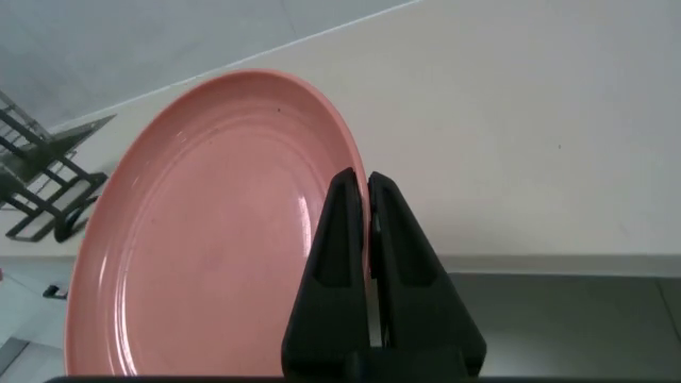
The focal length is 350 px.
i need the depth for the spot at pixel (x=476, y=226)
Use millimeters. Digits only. 221
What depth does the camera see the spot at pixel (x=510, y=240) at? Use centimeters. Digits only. 20
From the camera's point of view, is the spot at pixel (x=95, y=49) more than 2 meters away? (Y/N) N
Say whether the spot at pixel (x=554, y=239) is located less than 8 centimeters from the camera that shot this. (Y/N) N
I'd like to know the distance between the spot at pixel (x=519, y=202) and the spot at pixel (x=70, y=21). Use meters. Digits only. 1.18
